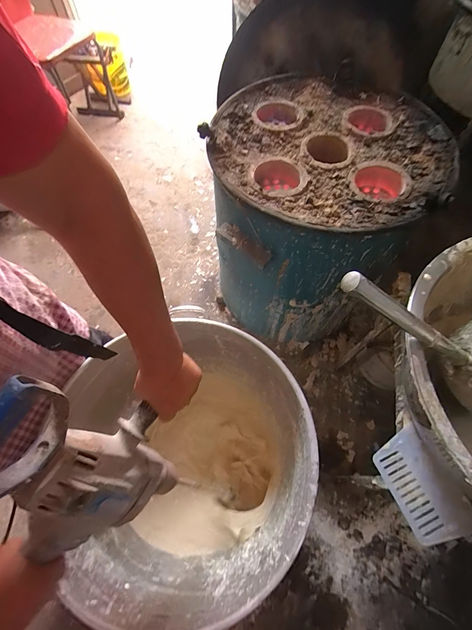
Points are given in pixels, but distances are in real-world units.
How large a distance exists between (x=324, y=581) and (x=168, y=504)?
20.13 inches

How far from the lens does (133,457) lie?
40.2cm

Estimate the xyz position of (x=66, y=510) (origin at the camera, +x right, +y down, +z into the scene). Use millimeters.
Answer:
(-177, 203, 310)

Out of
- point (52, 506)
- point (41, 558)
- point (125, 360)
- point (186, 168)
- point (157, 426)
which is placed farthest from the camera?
point (186, 168)

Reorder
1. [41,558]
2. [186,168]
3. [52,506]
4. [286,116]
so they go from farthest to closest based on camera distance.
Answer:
[186,168]
[286,116]
[41,558]
[52,506]

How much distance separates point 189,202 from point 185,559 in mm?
1439

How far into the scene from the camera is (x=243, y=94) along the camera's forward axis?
0.839 meters

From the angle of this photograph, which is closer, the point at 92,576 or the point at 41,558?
the point at 41,558

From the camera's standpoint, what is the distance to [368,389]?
1111mm

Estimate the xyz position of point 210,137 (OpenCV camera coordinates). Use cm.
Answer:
(-6.0, -42.3, 68.6)

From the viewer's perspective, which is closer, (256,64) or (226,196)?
(226,196)

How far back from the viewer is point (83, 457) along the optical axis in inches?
12.99

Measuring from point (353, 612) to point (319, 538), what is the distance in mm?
184

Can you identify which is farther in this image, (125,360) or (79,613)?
(125,360)

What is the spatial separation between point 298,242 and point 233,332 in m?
0.240

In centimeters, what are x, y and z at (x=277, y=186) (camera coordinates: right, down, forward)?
(10.2, -31.8, 71.5)

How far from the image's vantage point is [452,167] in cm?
62.7

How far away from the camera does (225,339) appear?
0.696 metres

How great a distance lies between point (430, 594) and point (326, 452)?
0.434 metres

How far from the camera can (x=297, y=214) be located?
0.605 m

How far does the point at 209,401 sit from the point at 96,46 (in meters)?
1.978

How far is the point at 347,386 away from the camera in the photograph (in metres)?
1.106

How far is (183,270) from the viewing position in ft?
4.390
